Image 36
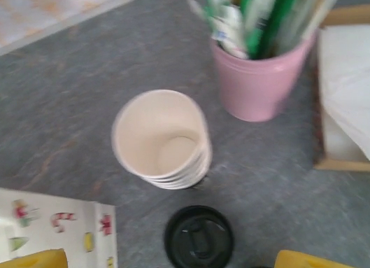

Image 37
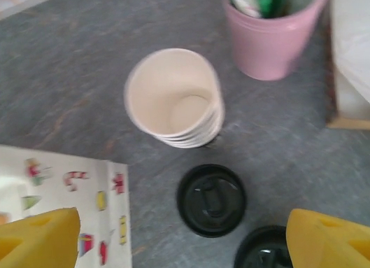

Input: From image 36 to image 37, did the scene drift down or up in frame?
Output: up
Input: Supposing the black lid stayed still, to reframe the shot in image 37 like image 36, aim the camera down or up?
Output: up
